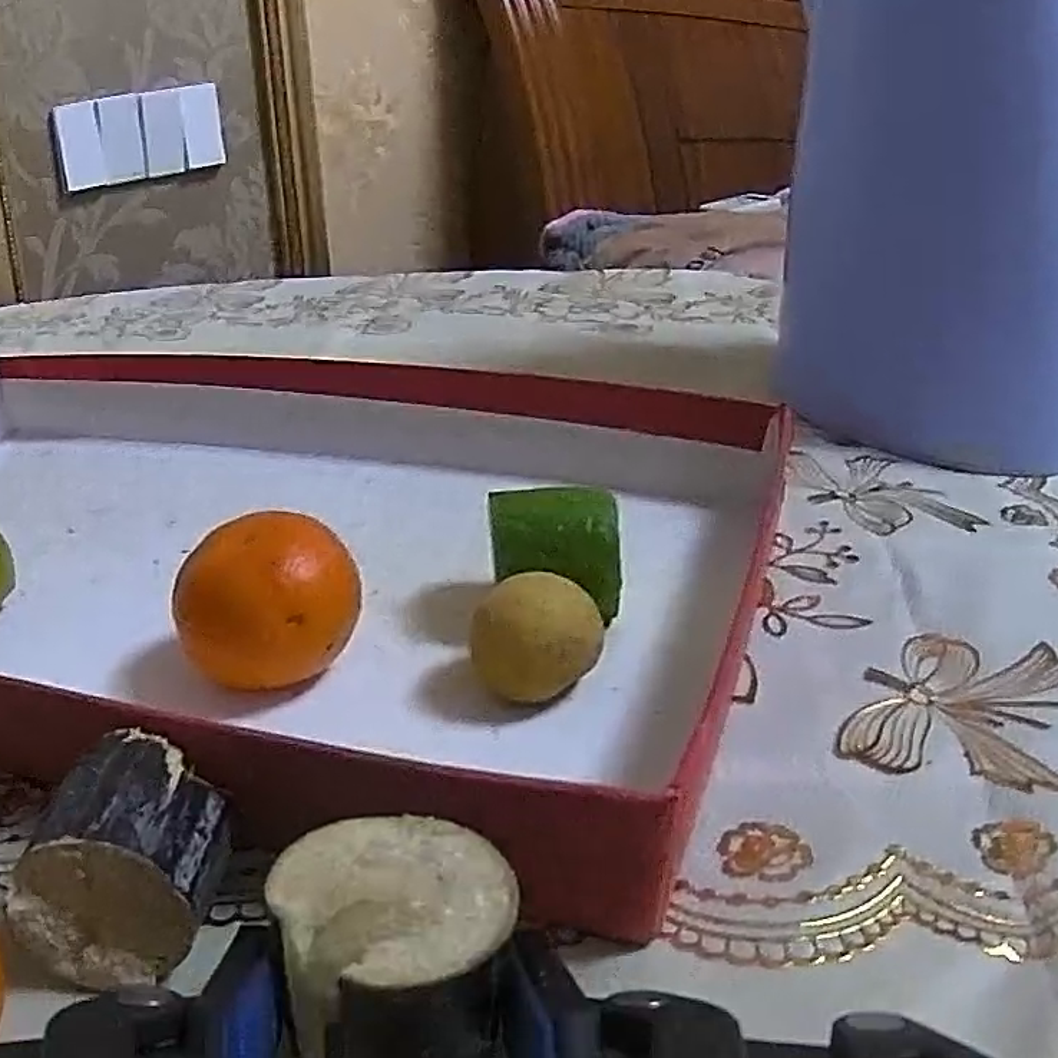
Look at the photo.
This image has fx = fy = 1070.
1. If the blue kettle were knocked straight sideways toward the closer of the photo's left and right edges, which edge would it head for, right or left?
right
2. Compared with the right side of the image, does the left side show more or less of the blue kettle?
less
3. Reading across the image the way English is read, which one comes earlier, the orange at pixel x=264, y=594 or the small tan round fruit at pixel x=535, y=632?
the orange
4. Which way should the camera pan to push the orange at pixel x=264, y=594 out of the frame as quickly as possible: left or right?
right
